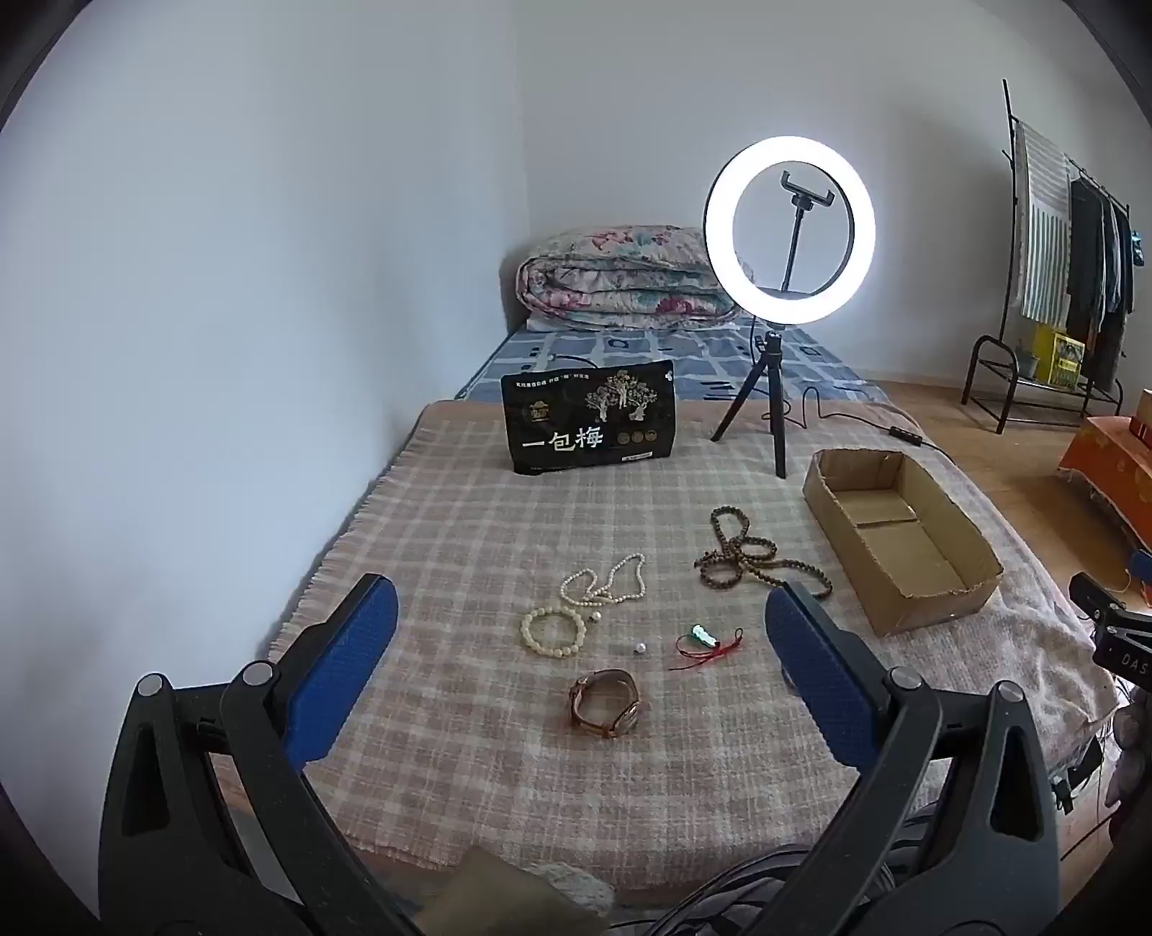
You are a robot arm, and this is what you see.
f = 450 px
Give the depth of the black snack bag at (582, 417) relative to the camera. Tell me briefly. Looking through the camera, the black snack bag at (582, 417) is about 60.7 cm away.
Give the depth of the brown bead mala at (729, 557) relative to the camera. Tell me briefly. Looking through the camera, the brown bead mala at (729, 557) is about 44.7 cm away.
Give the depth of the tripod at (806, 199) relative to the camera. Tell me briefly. Looking through the camera, the tripod at (806, 199) is about 43.4 cm away.
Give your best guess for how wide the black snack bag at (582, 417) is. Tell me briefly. The estimated width of the black snack bag at (582, 417) is 13.8 cm.
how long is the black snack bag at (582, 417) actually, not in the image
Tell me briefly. The length of the black snack bag at (582, 417) is about 23.7 cm.
